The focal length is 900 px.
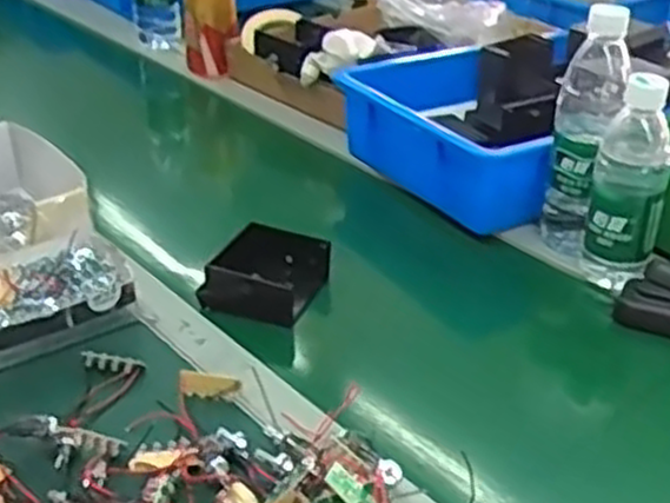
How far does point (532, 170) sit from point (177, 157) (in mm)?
799

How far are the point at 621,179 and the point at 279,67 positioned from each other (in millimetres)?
536

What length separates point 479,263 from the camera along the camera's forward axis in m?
0.952

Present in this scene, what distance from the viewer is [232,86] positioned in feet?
4.161

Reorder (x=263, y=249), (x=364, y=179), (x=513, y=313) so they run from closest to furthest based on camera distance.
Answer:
(x=263, y=249) < (x=513, y=313) < (x=364, y=179)

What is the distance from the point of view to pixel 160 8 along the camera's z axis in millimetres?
1355

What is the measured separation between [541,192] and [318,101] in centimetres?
38.2

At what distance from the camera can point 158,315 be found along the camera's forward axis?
749 mm

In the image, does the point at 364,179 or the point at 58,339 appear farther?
the point at 364,179

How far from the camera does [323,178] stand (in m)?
1.182

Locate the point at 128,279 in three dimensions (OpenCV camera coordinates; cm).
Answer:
(-17.3, 2.4, 76.6)

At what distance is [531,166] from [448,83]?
268 mm

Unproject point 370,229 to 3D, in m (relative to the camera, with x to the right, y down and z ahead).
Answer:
(0.043, -0.027, 1.083)

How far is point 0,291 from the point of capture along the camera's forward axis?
75.2 centimetres

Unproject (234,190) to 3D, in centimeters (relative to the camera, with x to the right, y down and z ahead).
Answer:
(-15.7, -9.6, 142.7)

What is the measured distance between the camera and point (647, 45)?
104.8 cm

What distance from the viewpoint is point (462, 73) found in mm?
1081

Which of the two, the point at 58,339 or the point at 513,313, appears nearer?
the point at 58,339

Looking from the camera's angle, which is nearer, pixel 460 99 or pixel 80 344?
pixel 80 344

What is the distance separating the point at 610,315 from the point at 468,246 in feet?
0.698

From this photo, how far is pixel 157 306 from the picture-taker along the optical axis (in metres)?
0.750

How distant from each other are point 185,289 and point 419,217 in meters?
0.296

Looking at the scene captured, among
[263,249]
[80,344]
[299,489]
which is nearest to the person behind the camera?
[299,489]
